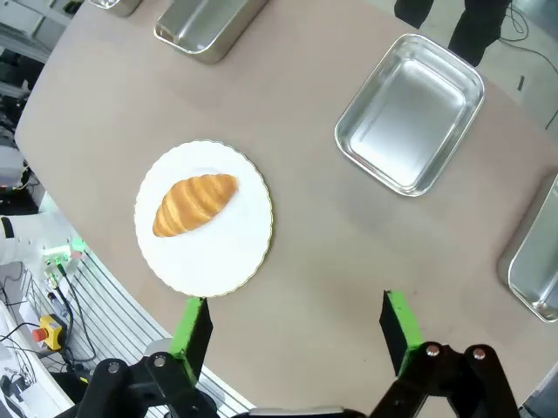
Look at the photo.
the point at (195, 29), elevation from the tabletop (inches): 0.0
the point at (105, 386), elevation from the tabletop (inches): 13.3
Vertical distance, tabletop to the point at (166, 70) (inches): 0.0
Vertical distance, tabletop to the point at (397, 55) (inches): 1.4
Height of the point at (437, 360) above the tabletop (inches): 12.1
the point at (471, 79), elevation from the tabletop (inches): 2.0
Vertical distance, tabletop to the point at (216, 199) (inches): 0.7
